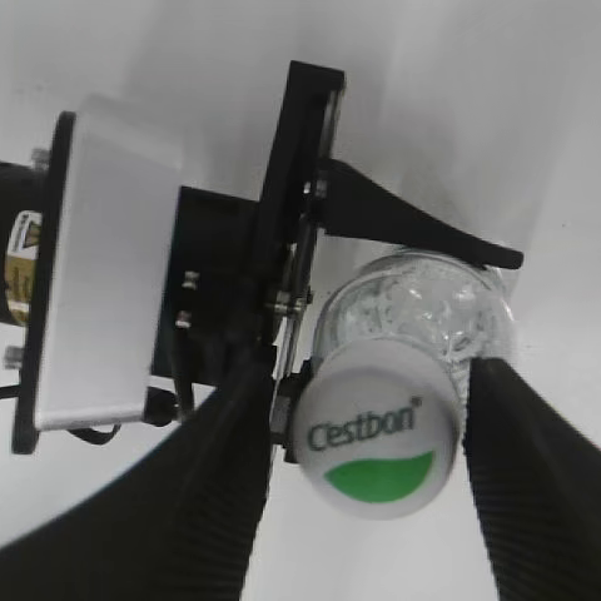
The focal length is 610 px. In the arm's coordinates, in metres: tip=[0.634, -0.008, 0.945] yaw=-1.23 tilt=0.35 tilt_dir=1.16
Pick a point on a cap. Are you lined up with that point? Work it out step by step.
Cap: at (374, 432)
Going straight down, the gripper lands at: (369, 406)
Offset right in the picture ≈ 0.004 m
Offset up in the picture ≈ 0.001 m
Picture right, in the arm's axes = (cos(yaw), sin(yaw)) = (cos(-1.23), sin(-1.23)) = (0.334, -0.942)
Picture up, in the arm's axes = (-sin(yaw), cos(yaw)) = (0.942, 0.334)
Move = offset right × picture right + offset up × picture up = 0.004 × (0.334, -0.942) + 0.001 × (0.942, 0.334) = (0.002, -0.003) m
New position = tip + move = (0.634, -0.008) + (0.002, -0.003) = (0.636, -0.011) m
Distance to move = √(0.002² + (-0.003)²) = 0.004 m
Lined up (within 0.02 m)? 0.004 < 0.02, so yes
